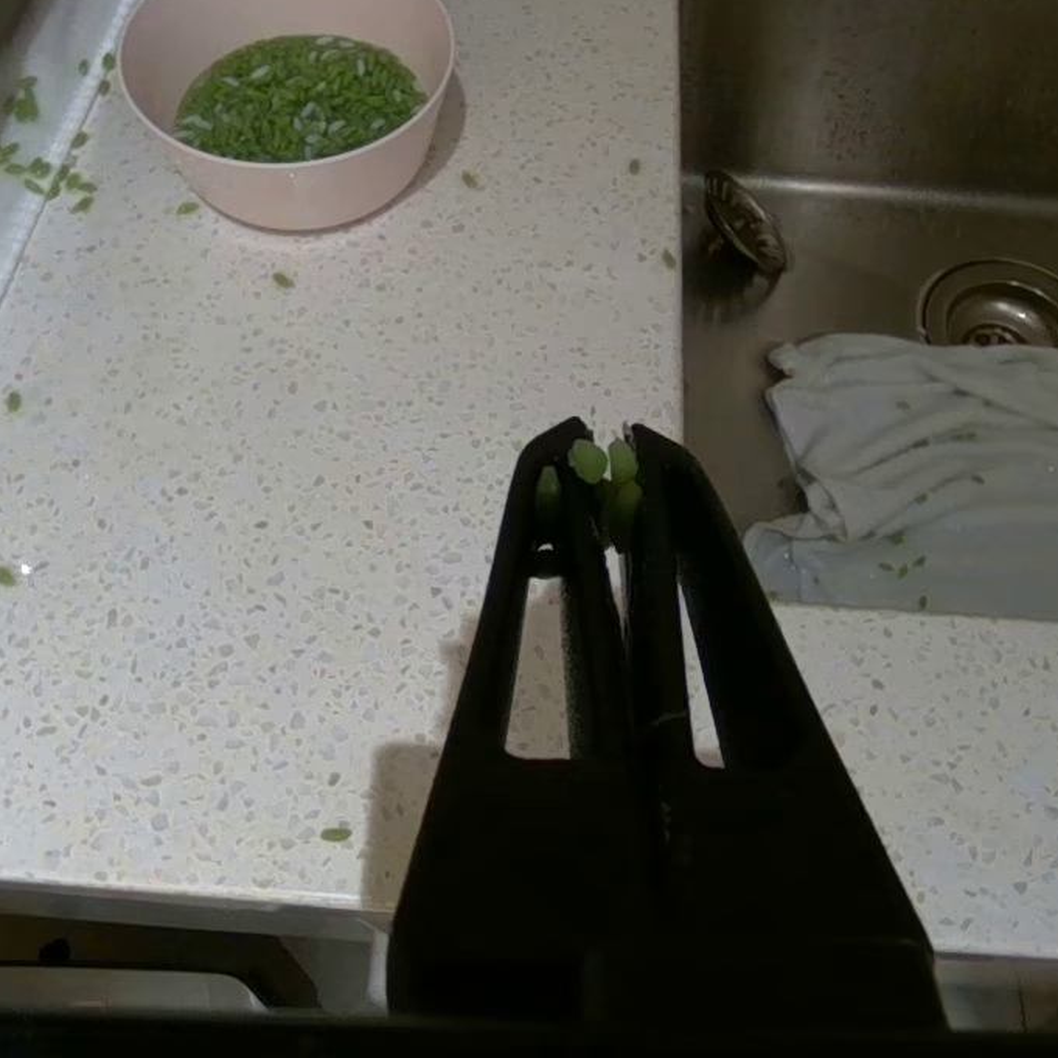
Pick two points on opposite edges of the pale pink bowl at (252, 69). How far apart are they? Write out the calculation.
Actual span ≈ 12.2 cm
Edge pixels: (127, 30), (433, 126)
Span in pixels = √((433 − 127)² + (126 − 30)²) = 321 px
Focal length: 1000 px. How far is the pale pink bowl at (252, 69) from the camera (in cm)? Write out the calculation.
Distance = focal length × actual span ÷ span in pixels = 1000 × 12.2 ÷ 321 = 38.0 cm
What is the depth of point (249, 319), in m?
0.371
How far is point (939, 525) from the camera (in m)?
0.564
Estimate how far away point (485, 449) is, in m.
0.347
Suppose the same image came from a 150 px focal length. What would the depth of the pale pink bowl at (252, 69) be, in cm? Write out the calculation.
Distance = focal length × actual span ÷ span in pixels = 150 × 12.2 ÷ 321 = 5.7 cm
